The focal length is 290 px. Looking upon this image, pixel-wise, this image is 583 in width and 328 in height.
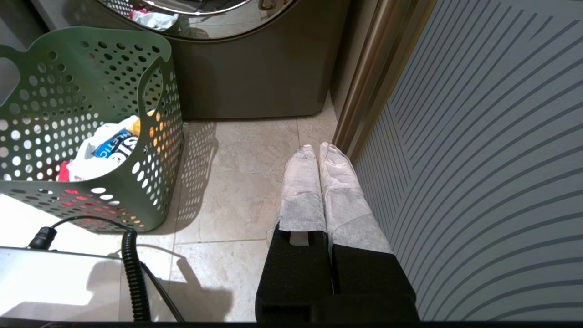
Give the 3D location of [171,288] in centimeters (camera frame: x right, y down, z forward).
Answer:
(-26.5, 27.6, 63.8)

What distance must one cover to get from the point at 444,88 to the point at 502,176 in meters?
0.103

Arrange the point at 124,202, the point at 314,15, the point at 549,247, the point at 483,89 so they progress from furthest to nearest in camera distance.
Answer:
the point at 314,15, the point at 124,202, the point at 483,89, the point at 549,247

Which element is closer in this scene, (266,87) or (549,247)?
(549,247)

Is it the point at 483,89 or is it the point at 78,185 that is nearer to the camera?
the point at 483,89

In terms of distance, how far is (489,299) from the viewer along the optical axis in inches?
9.01

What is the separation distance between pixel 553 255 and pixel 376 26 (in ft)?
0.685

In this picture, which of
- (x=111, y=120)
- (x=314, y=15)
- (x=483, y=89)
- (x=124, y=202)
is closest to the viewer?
(x=483, y=89)

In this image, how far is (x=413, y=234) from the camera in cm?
33.5

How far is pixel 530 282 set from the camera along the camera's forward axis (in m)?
0.195

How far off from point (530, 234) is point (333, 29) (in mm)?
625

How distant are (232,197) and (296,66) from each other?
38.4 cm

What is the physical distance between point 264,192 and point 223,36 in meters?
0.400

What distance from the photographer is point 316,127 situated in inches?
37.00

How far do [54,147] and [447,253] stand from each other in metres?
0.778

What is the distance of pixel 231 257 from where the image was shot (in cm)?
69.0

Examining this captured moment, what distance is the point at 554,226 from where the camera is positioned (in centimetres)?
17.8

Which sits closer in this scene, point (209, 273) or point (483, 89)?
point (483, 89)

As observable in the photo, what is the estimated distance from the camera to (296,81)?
0.809m

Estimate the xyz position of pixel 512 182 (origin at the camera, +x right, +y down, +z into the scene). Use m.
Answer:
(0.156, 0.014, 0.205)

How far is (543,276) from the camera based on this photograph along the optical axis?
187 mm

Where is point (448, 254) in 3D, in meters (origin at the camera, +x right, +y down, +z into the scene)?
(0.148, 0.086, 0.274)

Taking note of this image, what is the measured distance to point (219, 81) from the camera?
0.777m
